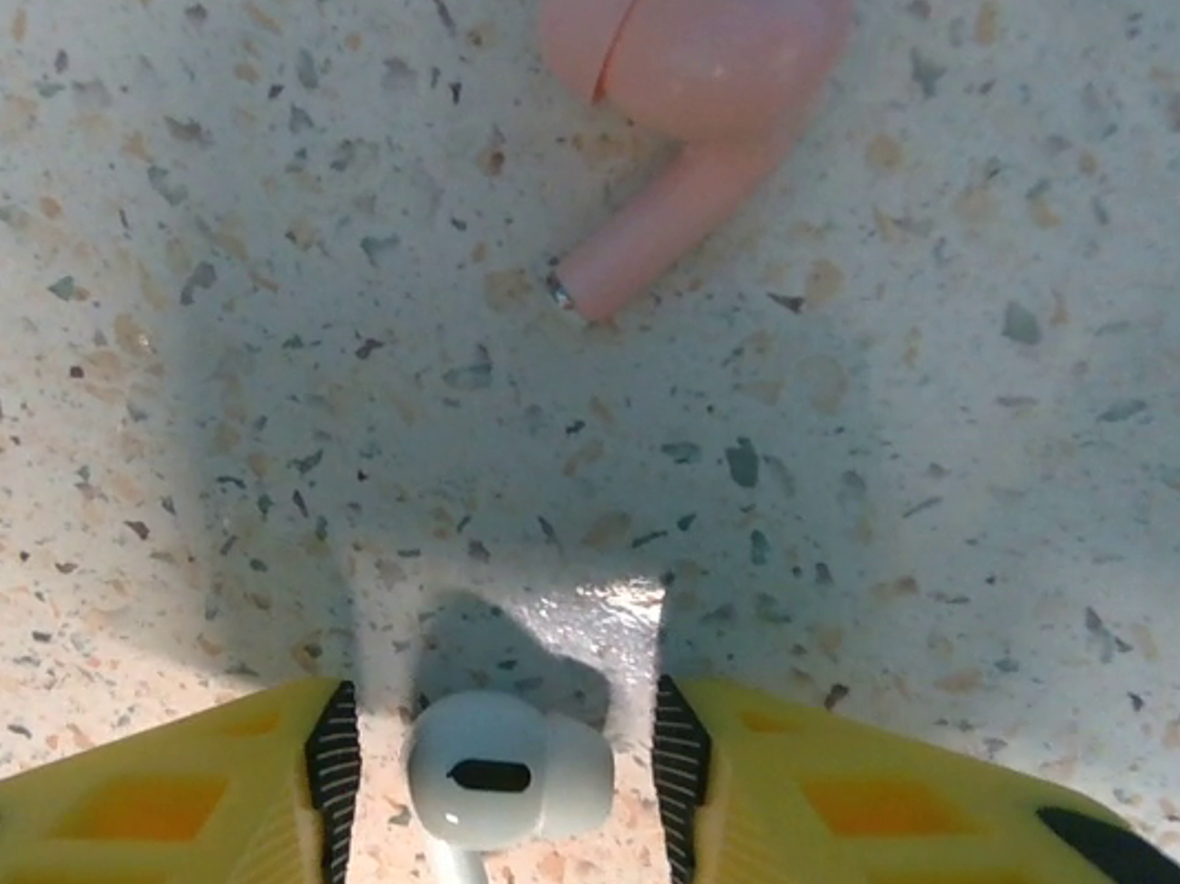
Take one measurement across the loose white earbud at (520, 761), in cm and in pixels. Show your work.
True span ≈ 1.9 cm
Edges: (426, 831), (574, 721)
Span in the image = sqrt((574 - 426)^2 + (831 - 721)^2) = 184 px
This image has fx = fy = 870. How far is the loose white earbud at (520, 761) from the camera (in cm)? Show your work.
Distance = focal length * true span / span in the image = 870 * 1.9 / 184 = 9.0 cm
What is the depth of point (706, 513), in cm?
8.5
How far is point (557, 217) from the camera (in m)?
0.076
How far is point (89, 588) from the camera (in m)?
0.097
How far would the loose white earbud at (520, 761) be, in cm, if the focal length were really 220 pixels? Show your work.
Distance = focal length * true span / span in the image = 220 * 1.9 / 184 = 2.3 cm
